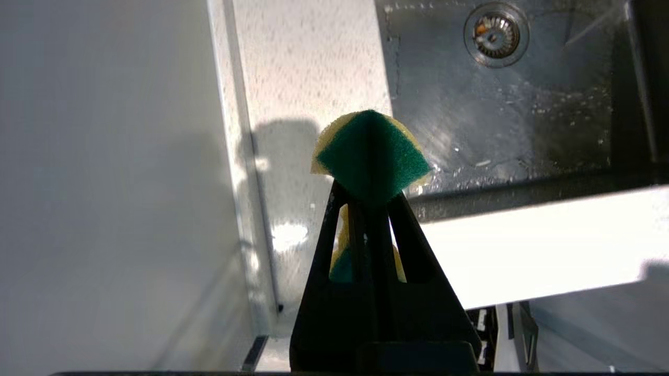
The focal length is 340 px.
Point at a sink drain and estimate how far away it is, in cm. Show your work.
Position in the image: (495, 26)
Edge pixels: (464, 35), (528, 35)
Size in pixels = 528 - 464 = 64 px
Physical size ~ 11.7 cm
Distance = focal length * physical size / size in pixels = 340 * 11.7 / 64 = 62.2 cm
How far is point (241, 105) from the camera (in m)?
0.344
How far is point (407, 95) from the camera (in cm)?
60.1
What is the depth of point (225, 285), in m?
0.279
